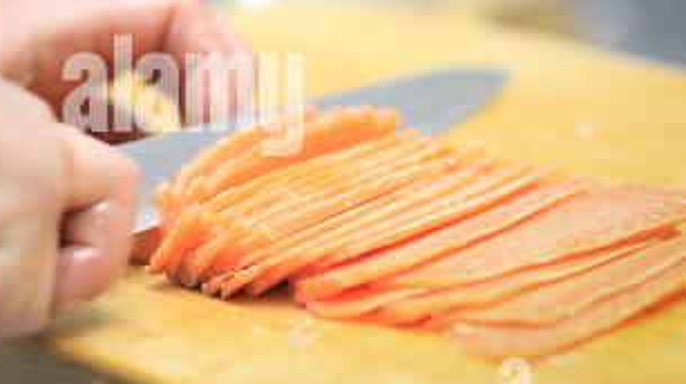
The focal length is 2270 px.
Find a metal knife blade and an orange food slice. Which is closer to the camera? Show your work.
Metal knife blade: at (401, 94), depth ≈ 91.2 cm
Orange food slice: at (436, 242), depth ≈ 73.4 cm
Compare the depths: 73.4 < 91.2
Closer to the camera: orange food slice
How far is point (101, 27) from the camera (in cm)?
82.2
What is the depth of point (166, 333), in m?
0.715
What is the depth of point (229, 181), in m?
0.764
